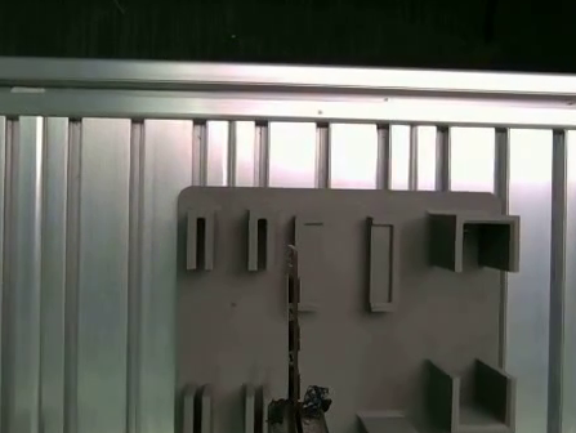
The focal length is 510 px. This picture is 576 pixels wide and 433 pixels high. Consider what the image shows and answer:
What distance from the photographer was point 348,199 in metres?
0.33

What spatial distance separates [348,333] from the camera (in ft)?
1.07

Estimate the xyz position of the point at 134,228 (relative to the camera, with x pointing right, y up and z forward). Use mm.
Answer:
(-97, -8, 318)

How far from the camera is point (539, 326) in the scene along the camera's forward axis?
13.54 inches

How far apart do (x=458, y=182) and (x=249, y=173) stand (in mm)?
136

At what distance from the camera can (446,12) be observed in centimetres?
112.6

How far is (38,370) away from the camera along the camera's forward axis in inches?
12.44

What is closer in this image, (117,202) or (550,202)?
(117,202)

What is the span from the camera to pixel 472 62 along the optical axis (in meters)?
1.13

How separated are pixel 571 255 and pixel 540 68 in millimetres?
956

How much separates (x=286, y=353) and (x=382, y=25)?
3.144ft

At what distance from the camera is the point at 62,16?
1.05m

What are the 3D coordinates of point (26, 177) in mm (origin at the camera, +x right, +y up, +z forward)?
(-164, 25, 311)

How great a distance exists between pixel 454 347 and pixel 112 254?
226 mm

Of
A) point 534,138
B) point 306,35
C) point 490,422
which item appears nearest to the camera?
point 490,422

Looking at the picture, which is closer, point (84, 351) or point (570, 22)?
point (84, 351)

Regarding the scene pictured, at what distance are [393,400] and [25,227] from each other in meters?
0.26

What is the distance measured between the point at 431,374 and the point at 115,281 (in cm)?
20.7

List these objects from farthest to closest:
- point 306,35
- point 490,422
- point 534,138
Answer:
1. point 306,35
2. point 534,138
3. point 490,422

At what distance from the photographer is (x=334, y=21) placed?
110.2 centimetres

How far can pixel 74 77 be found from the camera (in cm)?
31.0

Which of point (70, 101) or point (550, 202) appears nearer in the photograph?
point (70, 101)

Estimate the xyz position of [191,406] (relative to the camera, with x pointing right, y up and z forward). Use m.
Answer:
(-0.058, -0.114, 0.305)
